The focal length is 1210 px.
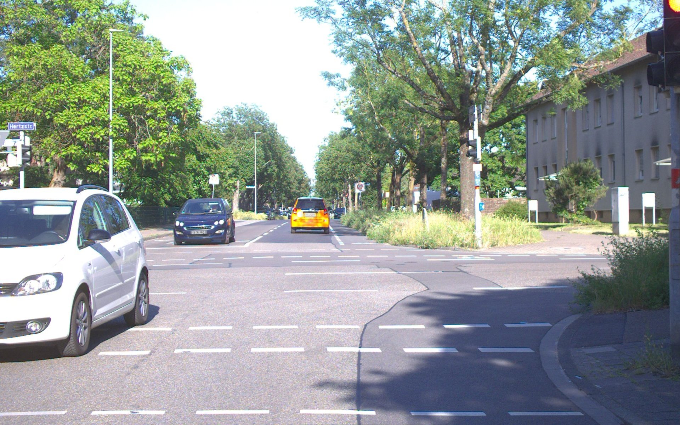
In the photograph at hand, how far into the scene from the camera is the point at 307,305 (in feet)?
52.4

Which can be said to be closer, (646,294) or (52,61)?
(646,294)

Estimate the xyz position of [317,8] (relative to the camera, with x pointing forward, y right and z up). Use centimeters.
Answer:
(3887, -65, 636)

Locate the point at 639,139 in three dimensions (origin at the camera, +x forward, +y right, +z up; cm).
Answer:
(5420, 1349, 304)

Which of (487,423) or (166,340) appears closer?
(487,423)

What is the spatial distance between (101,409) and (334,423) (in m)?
1.71

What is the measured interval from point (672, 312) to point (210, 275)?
11.0 metres

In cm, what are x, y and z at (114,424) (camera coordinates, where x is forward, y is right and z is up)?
(789, -145, -139)

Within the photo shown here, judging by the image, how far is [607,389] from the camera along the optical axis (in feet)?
30.5

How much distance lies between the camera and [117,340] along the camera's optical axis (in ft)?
40.8

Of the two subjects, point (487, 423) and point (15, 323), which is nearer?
point (487, 423)

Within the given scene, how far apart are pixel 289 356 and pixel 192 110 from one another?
4265 centimetres

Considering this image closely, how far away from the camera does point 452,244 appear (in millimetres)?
33380

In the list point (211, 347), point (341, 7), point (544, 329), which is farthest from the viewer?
point (341, 7)

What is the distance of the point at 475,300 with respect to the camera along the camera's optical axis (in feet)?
54.6

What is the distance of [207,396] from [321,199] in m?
43.1

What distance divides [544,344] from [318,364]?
2.69 meters

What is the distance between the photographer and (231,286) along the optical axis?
1978 centimetres

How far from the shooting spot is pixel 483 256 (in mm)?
28321

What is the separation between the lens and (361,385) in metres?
9.46

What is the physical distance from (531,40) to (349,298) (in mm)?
19988

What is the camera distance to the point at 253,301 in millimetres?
16753

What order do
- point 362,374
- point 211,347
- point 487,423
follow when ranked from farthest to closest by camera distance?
1. point 211,347
2. point 362,374
3. point 487,423
